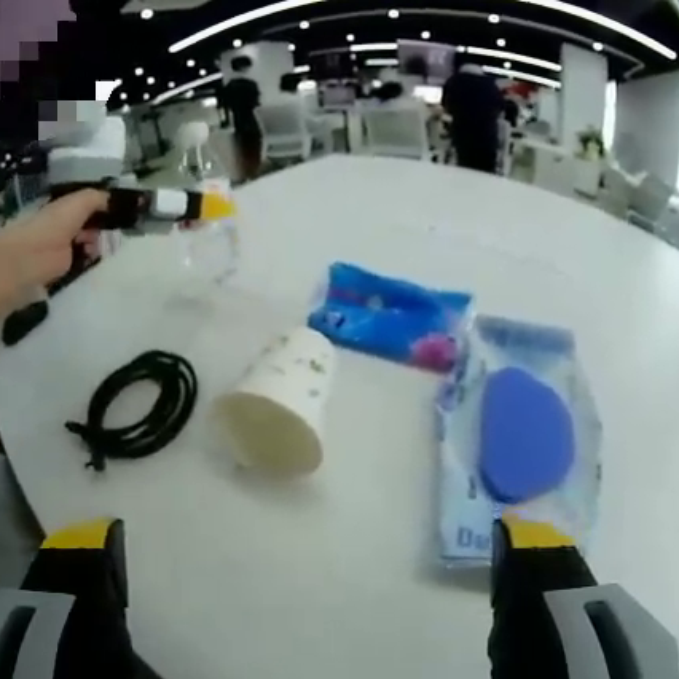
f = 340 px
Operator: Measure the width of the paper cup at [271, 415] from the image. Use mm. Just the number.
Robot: 50
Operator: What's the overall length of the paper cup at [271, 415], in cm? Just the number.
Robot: 8.3
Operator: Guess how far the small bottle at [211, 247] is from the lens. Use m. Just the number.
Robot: 0.319
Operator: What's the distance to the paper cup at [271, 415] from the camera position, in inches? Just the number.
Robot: 6.8
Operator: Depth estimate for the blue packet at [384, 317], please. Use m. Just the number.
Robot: 0.280
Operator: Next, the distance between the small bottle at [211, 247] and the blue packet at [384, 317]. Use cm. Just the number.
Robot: 18.7
